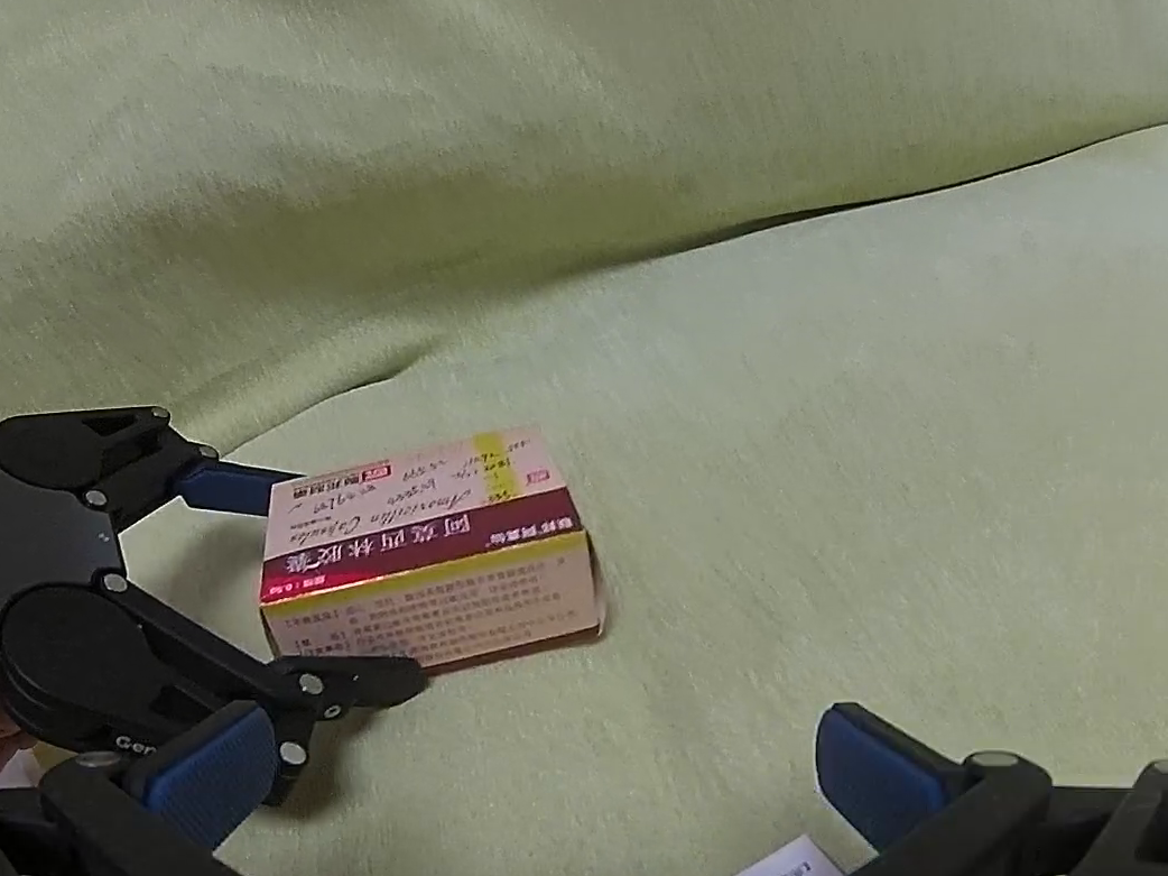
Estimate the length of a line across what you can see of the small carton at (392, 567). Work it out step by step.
True size ~ 9.5 cm
Edge pixels: (260, 599), (581, 522)
Apparent size = sqrt((581 - 260)**2 + (599 - 522)**2) = 330 px
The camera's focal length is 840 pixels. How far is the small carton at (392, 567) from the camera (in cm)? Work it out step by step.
Depth = focal length * true size / apparent size = 840 * 9.5 / 330 = 24.2 cm
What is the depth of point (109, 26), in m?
0.343
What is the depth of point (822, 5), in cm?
41.7
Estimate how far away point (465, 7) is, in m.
0.393
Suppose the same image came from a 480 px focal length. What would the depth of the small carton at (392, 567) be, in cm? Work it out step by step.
Depth = focal length * true size / apparent size = 480 * 9.5 / 330 = 13.8 cm
